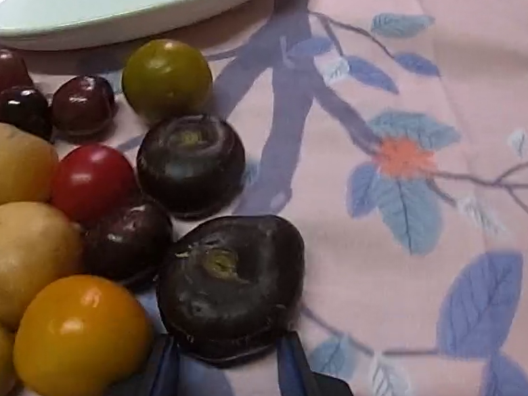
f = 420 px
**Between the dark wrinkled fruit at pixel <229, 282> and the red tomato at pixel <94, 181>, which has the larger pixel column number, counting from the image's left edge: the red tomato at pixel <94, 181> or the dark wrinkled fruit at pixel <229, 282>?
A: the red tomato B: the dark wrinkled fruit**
B: the dark wrinkled fruit

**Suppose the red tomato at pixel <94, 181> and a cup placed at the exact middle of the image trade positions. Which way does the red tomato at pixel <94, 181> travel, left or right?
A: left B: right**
B: right

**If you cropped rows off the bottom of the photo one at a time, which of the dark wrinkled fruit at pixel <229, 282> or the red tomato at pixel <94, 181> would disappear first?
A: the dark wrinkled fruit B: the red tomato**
A: the dark wrinkled fruit

